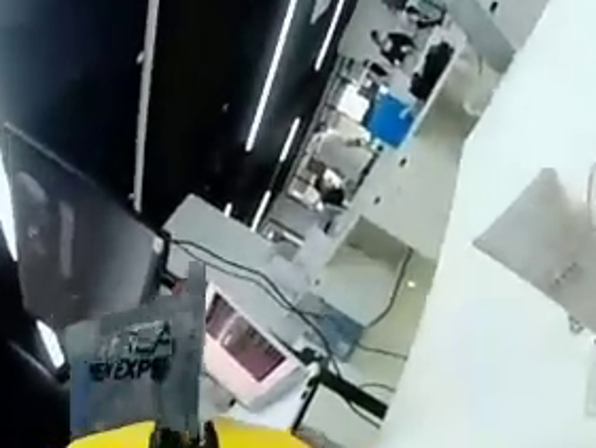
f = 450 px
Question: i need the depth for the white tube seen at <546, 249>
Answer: Around 0.184 meters.

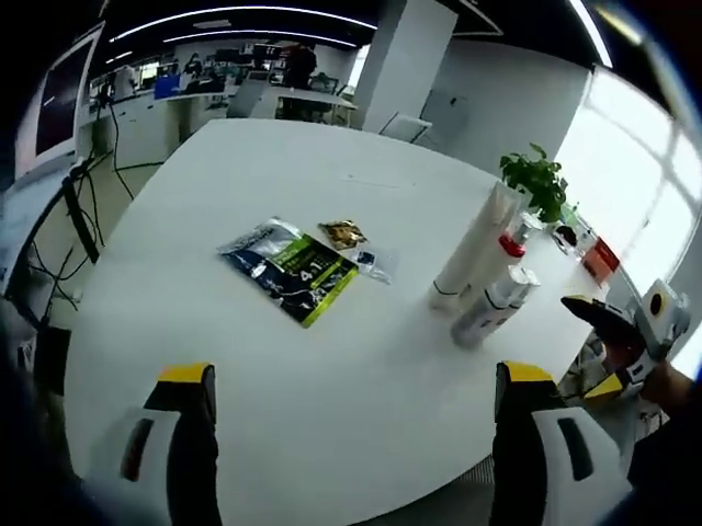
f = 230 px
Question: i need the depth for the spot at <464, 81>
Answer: Around 2.344 meters.

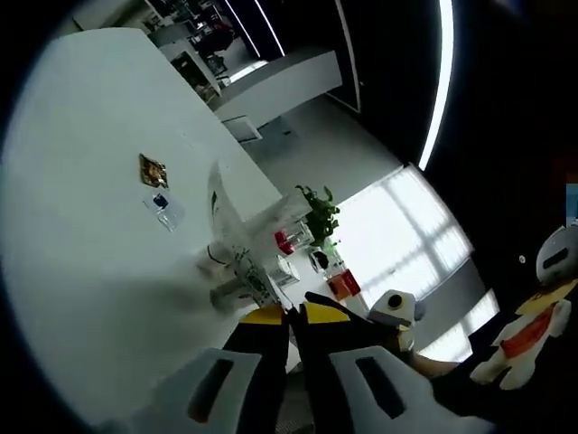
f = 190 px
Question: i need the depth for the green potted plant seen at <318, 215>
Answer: Around 1.059 meters.

